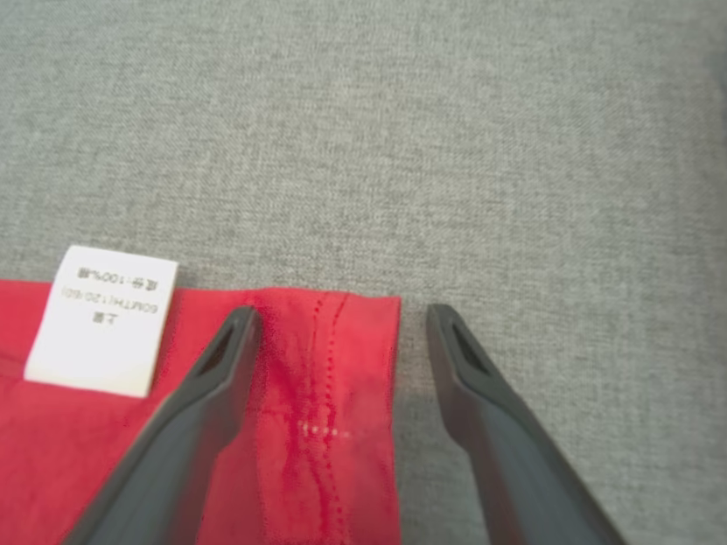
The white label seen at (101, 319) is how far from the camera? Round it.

~9 centimeters.

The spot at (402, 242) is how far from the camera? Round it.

~11 centimeters.

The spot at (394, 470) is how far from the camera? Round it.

~9 centimeters.

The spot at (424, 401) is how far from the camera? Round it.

~10 centimeters.

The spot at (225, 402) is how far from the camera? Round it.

~8 centimeters.

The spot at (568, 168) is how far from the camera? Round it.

~12 centimeters.

